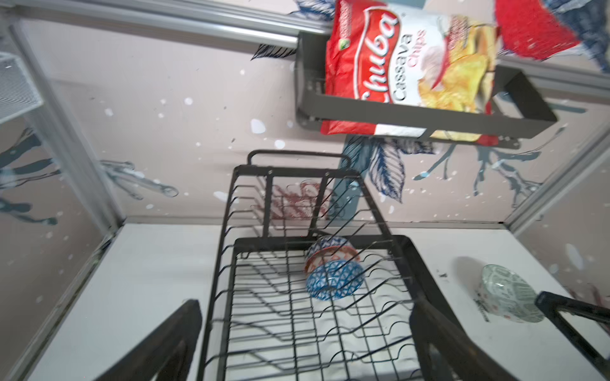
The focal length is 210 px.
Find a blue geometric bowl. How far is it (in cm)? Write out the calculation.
Pixel: (333, 282)
Edges: (306, 289), (363, 270)
Apparent size = √((363 - 306)² + (289 - 270)²) = 60 px
True size ≈ 11.4 cm
Distance = focal length · true size / apparent size = 210 · 11.4 / 60 = 39.9 cm
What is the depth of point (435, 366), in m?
0.079
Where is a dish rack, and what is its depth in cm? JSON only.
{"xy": [384, 334], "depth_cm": 40.2}
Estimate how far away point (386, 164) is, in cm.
56.2
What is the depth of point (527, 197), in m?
0.682
